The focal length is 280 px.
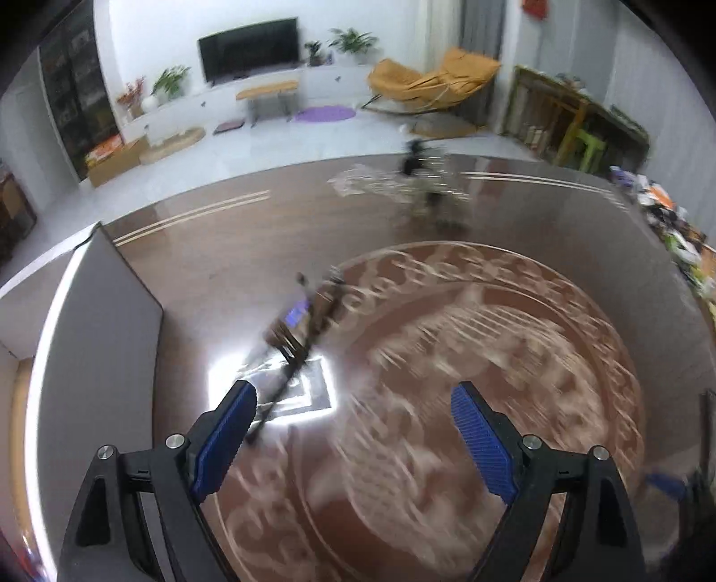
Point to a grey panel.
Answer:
(94, 313)

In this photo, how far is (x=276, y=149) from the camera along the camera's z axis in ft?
4.855

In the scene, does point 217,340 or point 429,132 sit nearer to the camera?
point 217,340

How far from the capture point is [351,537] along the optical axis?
0.120m

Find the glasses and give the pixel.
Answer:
(300, 327)

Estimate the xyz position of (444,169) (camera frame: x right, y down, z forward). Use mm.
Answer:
(87, -133, 225)

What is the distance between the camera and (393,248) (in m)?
0.241

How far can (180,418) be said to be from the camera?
0.511 ft

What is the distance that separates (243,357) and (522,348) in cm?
20.9

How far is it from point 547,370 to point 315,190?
29.3cm

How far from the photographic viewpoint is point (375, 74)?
1.397 metres

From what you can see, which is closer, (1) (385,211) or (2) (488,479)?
(2) (488,479)

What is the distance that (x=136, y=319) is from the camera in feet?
0.491

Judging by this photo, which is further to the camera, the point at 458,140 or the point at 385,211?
the point at 458,140

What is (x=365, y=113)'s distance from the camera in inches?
71.85

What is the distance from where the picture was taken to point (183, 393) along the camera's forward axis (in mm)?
166

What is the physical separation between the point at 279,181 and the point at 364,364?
9.91 inches

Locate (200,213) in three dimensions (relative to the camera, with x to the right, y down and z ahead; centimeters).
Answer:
(-18.0, -11.6, 27.9)

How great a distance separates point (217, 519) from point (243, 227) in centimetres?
25.8
